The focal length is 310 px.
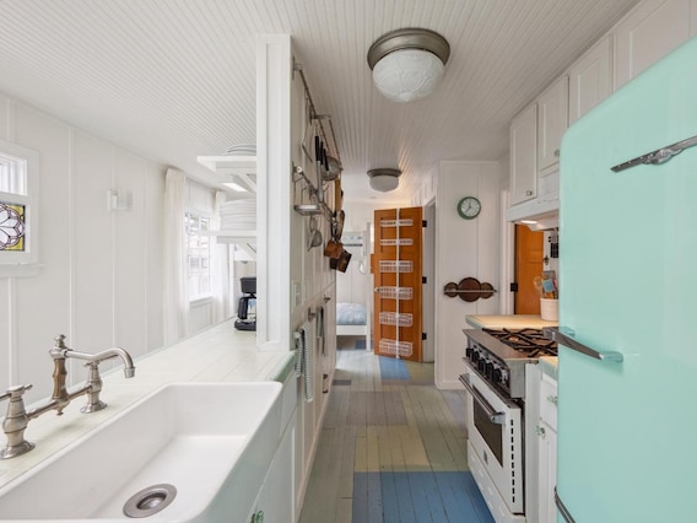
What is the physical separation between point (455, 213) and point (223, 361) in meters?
2.68

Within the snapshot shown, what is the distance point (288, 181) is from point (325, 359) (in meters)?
1.85

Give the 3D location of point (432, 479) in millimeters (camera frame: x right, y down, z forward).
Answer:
(522, 1342, 1873)

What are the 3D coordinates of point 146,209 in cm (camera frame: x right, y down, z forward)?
(-222, -58, 355)

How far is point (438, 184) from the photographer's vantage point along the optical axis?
3.26m

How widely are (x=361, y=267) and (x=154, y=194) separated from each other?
3.05 m

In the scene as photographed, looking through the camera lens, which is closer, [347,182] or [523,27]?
[523,27]

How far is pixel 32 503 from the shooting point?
24.5 inches

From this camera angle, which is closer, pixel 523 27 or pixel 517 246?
pixel 523 27

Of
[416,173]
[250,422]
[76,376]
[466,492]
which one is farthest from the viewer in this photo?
[416,173]

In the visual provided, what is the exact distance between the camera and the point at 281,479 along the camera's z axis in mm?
1148

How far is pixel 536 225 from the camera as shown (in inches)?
82.4

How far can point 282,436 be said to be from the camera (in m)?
1.16

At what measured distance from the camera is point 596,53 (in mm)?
1359

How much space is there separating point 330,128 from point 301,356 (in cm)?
179

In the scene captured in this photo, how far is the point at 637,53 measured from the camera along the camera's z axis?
1.15m

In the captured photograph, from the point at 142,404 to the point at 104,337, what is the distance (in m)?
2.70

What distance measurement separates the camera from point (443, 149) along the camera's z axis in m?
2.89

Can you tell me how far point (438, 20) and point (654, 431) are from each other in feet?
5.15

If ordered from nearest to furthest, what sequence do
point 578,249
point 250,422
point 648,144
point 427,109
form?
1. point 648,144
2. point 578,249
3. point 250,422
4. point 427,109

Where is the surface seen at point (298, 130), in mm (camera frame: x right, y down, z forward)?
(-257, -688, 1642)

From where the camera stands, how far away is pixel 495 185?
3197 millimetres

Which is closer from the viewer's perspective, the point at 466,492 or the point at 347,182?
the point at 466,492
